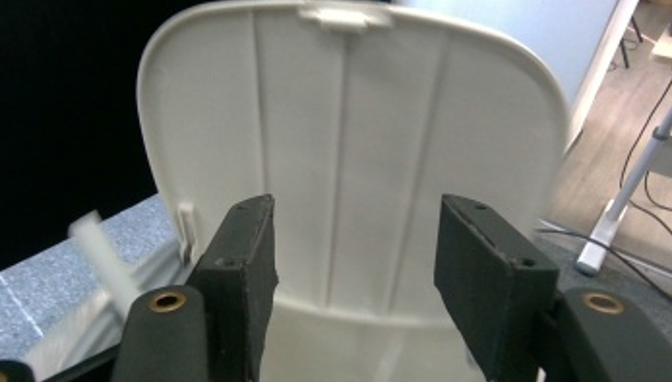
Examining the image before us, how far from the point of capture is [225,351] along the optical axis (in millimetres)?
74

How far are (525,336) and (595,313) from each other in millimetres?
13

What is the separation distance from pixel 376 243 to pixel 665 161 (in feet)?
5.579

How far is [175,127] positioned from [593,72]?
1.712m

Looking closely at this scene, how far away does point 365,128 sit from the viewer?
16.2 cm

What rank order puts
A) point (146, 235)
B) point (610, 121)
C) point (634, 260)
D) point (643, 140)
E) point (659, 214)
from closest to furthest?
point (146, 235), point (634, 260), point (659, 214), point (643, 140), point (610, 121)

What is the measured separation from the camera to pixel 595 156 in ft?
6.903

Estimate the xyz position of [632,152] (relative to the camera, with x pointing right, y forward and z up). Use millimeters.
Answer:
(1469, 2139, 191)

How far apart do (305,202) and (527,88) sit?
0.098 metres

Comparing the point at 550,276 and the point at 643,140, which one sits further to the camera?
the point at 643,140

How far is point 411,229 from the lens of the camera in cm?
18.5

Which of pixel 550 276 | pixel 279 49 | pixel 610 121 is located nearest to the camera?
pixel 550 276

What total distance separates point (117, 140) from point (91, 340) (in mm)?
1140

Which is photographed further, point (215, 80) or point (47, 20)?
point (47, 20)

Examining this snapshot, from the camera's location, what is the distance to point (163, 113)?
0.174 metres

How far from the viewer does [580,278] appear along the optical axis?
4.675 ft

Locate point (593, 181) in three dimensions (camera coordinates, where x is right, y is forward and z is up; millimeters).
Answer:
(1150, 1918, 42)

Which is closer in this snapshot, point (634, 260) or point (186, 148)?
point (186, 148)

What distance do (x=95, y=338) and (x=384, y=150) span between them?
145 millimetres

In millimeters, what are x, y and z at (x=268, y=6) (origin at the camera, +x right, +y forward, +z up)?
(-23, 143, 62)

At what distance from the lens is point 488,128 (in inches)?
5.97

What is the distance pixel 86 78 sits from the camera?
1.027 meters

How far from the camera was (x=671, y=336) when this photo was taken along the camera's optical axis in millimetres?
1255
